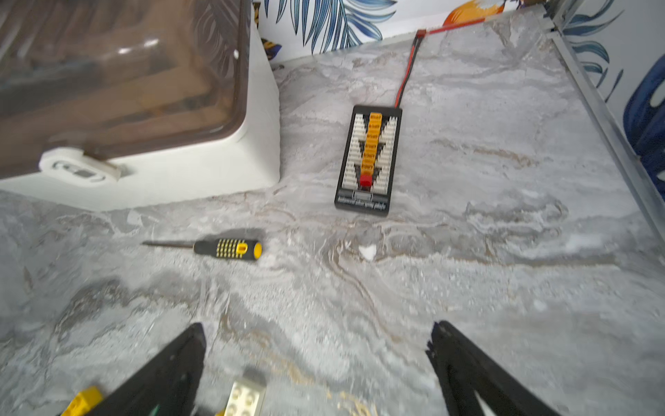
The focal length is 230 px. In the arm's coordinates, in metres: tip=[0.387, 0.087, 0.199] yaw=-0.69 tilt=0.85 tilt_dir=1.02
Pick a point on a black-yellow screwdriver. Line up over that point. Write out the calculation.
Black-yellow screwdriver: pixel (234, 249)
Where the gripper would land: (348, 315)
Offset right in the image ≈ -0.136 m
Offset up in the image ≈ 0.068 m
Image right, in the arm's axes = (cos(yaw), sin(yaw)) = (cos(-0.69), sin(-0.69)) = (0.771, -0.637)
Image up, in the arm's axes = (-sin(yaw), cos(yaw)) = (0.637, 0.771)
Move = offset right · image right + offset up · image up = -0.136 · (0.771, -0.637) + 0.068 · (0.637, 0.771) = (-0.062, 0.139) m
New position = tip + move = (0.387, 0.087) + (-0.062, 0.139) = (0.325, 0.226) m
Length of the move = √((-0.062)² + 0.139²) = 0.152 m
Lined up already (within 0.02 m)? 0.152 ≥ 0.02, so no
